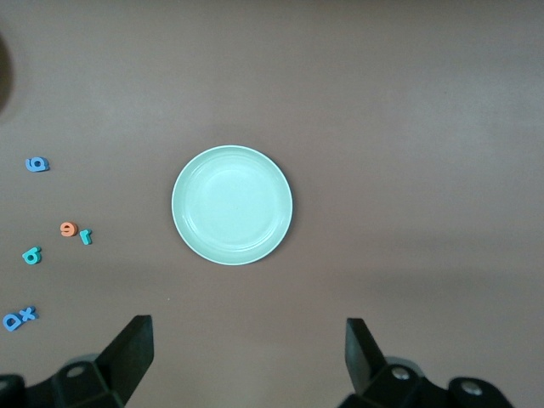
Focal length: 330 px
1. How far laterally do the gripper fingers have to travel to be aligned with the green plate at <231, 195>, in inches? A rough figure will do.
Left by 2in
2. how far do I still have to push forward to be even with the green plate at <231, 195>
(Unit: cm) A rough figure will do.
40cm
